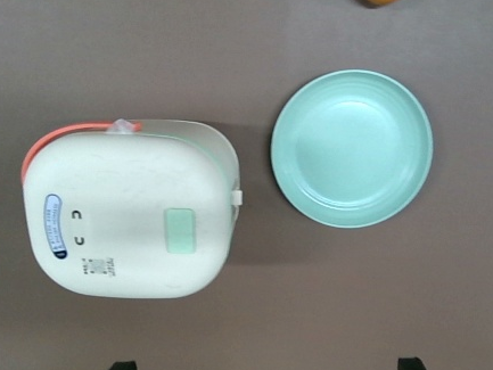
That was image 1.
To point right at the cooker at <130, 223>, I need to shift 146 mm to the left and 3 mm up.
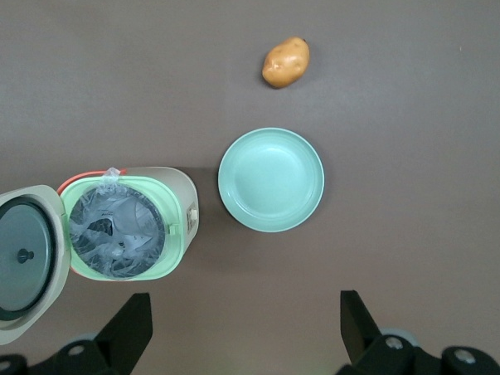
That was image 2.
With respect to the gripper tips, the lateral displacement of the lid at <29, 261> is 300 mm to the left.
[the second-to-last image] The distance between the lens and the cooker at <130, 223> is 400 mm.
